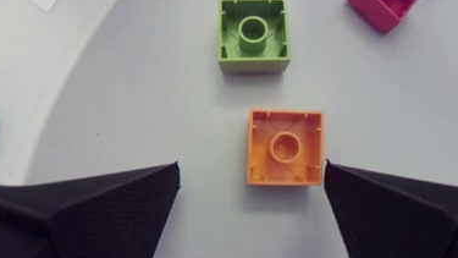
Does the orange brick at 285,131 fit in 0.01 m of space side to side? Nope
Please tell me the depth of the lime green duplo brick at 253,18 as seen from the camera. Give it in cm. 12.3 cm
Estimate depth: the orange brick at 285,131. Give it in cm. 12.1 cm
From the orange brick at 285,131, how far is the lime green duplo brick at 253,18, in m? 0.053 m
